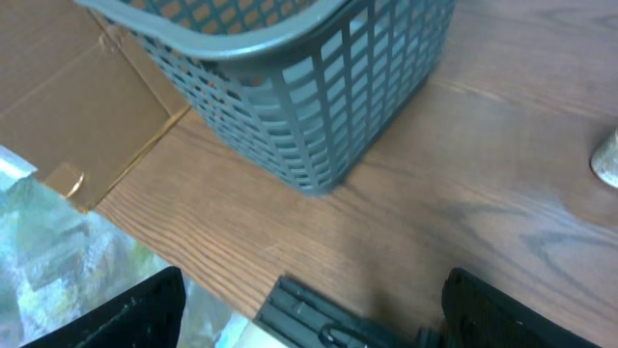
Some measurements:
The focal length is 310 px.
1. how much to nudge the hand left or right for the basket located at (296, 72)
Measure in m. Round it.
Left by 0.01 metres
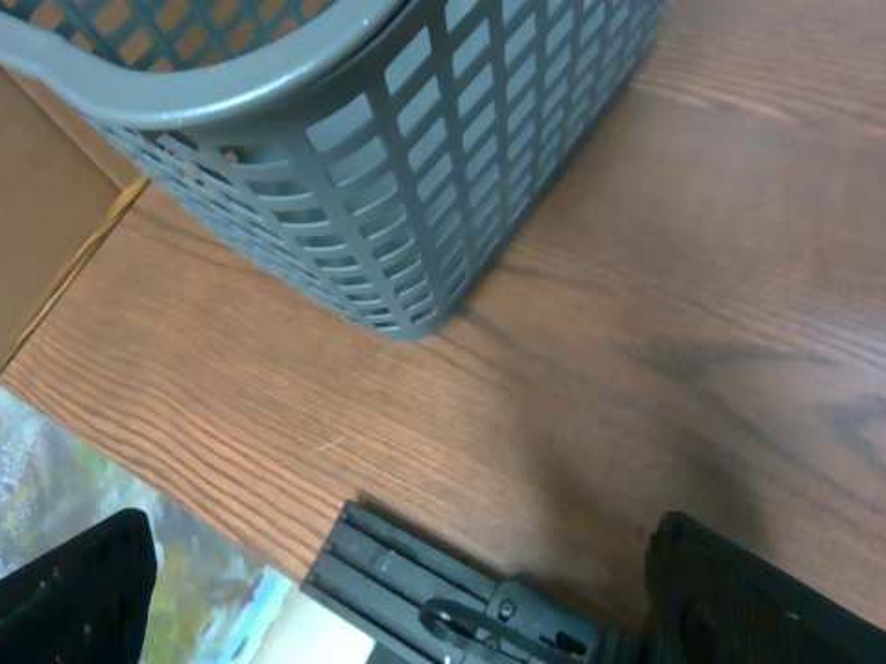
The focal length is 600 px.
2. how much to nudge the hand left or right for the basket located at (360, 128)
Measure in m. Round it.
Left by 0.01 metres
